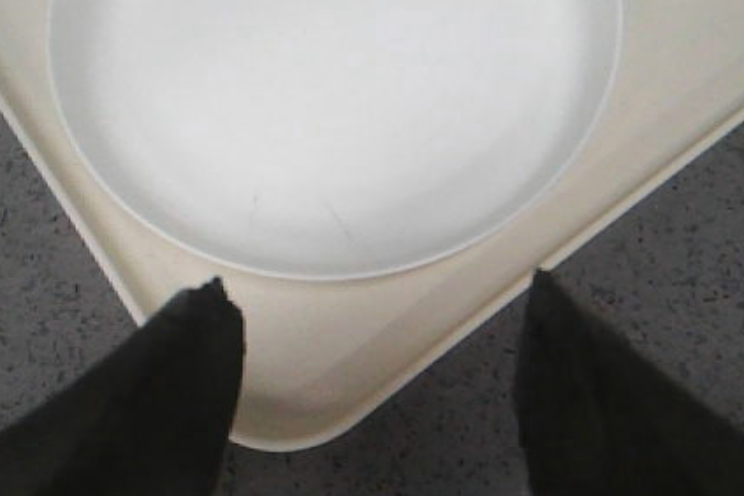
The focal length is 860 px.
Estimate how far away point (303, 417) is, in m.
0.25
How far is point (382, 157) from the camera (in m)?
0.28
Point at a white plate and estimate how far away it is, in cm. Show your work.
Position in the image: (335, 30)
Endpoints: (50, 30), (620, 30)
Size in pixels = 620 - 50 = 570 px
Actual size ~ 18.4 cm
Depth = focal length * actual size / size in pixels = 860 * 18.4 / 570 = 27.8 cm
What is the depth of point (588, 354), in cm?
9.9
